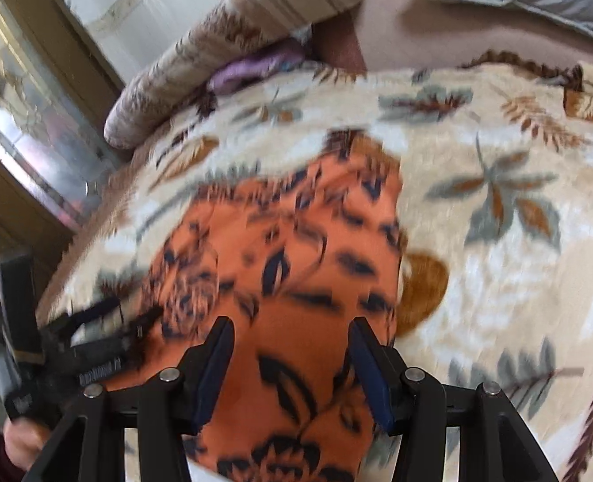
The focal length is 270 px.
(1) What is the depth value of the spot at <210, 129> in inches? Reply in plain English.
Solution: Somewhere near 19.5 in.
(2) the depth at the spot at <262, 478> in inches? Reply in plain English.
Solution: Close to 3.9 in.
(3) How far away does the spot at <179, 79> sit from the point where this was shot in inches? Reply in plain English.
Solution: It's 17.8 in away.
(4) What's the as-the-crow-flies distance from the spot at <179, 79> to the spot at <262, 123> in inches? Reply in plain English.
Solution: Best guess: 8.9 in.
